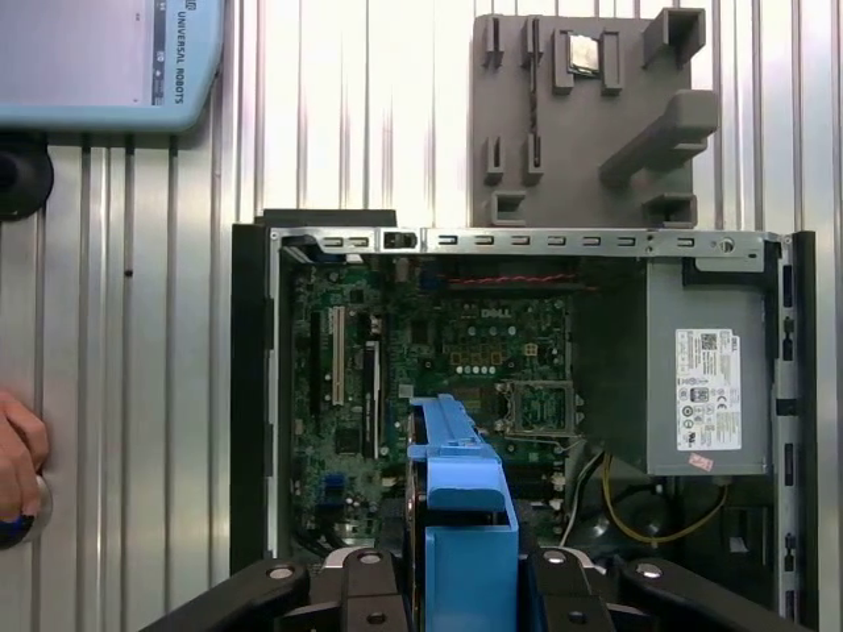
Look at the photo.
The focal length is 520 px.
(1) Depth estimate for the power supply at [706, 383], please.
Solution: ~333 millimetres
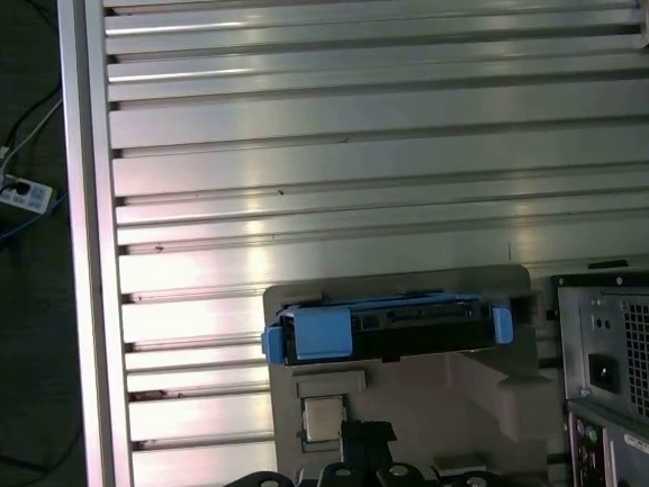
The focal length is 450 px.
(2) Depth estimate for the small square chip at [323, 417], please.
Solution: ~346 millimetres
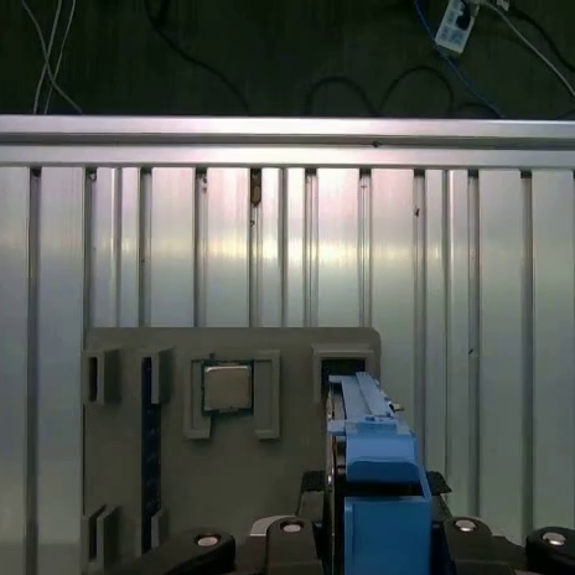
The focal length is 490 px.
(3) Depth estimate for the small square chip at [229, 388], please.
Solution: ~338 millimetres
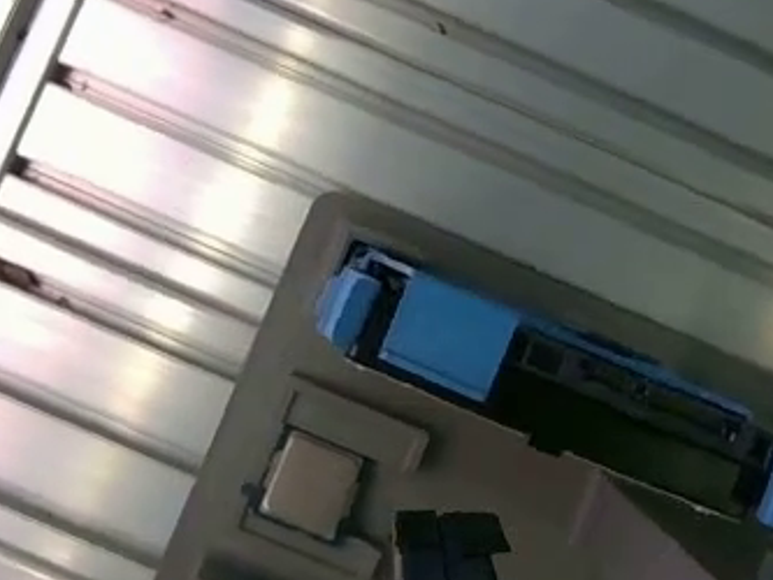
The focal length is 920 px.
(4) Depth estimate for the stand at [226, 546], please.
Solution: ~350 millimetres
